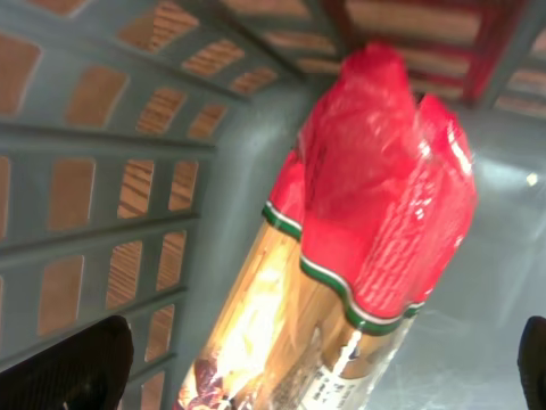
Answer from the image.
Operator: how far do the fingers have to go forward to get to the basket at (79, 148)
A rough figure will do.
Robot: around 3 cm
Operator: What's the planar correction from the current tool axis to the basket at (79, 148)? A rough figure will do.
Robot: left by 7 cm / up by 4 cm
